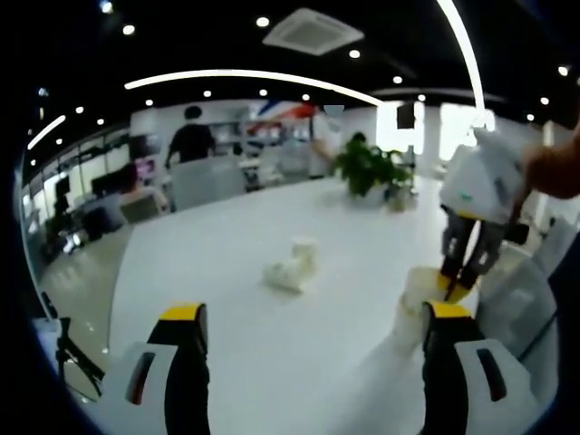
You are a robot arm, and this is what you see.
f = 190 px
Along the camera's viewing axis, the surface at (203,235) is 634 millimetres out.
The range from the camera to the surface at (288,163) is 2892 millimetres.
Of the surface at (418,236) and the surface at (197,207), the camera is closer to the surface at (418,236).
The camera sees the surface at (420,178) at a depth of 1725 millimetres.
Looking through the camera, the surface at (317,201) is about 966 millimetres away.
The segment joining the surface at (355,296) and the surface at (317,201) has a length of 652 millimetres.
